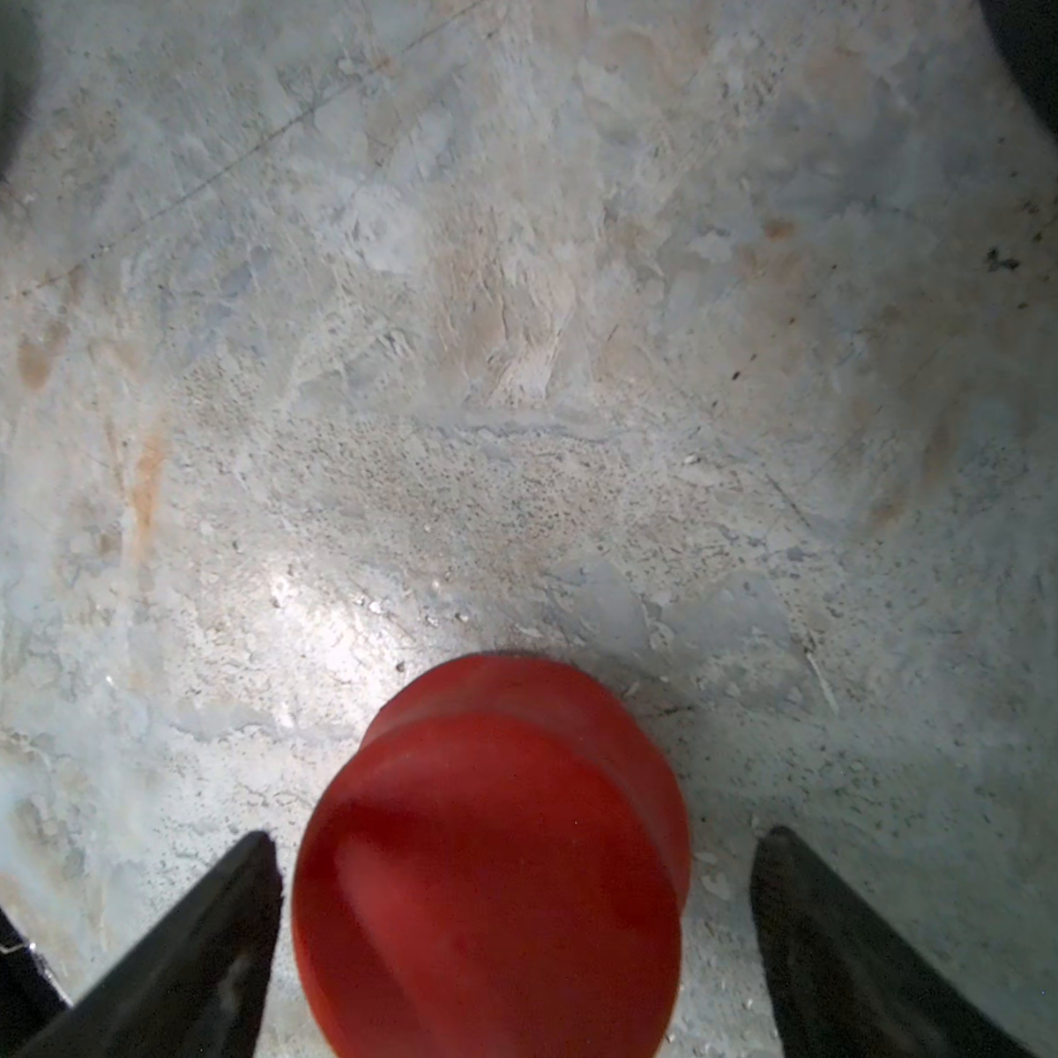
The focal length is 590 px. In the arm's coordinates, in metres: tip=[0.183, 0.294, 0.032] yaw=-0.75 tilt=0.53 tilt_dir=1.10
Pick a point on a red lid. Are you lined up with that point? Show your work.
Red lid: pixel (493, 860)
Going straight down, the gripper lands at: (506, 861)
Offset right in the image ≈ 0.001 m
Offset up in the image ≈ 0.006 m
Image right, in the arm's axes = (cos(yaw), sin(yaw)) = (cos(-0.75), sin(-0.75)) = (0.732, -0.682)
Image up, in the arm's axes = (-sin(yaw), cos(yaw)) = (0.682, 0.732)
Move = offset right * image right + offset up * image up = 0.001 * (0.732, -0.682) + 0.006 * (0.682, 0.732) = (0.005, 0.004) m
Target = tip + move = (0.183, 0.294) + (0.005, 0.004) = (0.188, 0.298) m
Distance to move = sqrt(0.005^2 + 0.004^2) = 0.006 m
Lined up (within 0.02 m)? 0.006 < 0.02, so yes
